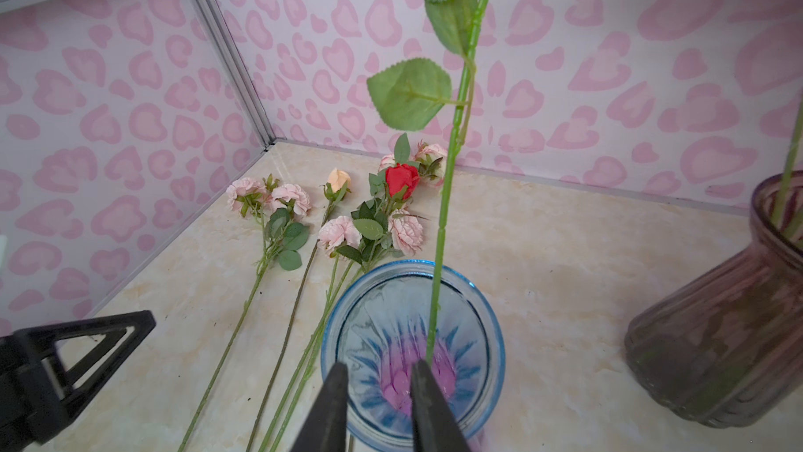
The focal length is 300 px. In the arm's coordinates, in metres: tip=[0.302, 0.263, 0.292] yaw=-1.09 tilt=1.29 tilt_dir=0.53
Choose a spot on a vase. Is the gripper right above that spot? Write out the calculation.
Vase: at (713, 344)
Spot straight below the gripper: (401, 431)
Gap right in the picture ≈ 0.239 m
Gap up in the picture ≈ 0.065 m
Picture right, in the arm's axes = (cos(yaw), sin(yaw)) = (cos(-1.09), sin(-1.09)) = (0.462, -0.887)
Picture up, in the arm's axes = (-sin(yaw), cos(yaw)) = (0.887, 0.462)
Move = gap right × picture right + gap up × picture up = 0.239 × (0.462, -0.887) + 0.065 × (0.887, 0.462) = (0.168, -0.182) m
Goal = tip + move = (0.302, 0.263) + (0.168, -0.182) = (0.470, 0.081) m
Length of the move = √(0.168² + (-0.182)²) = 0.248 m
Lined up (within 0.02 m)? 0.248 ≥ 0.02, so no
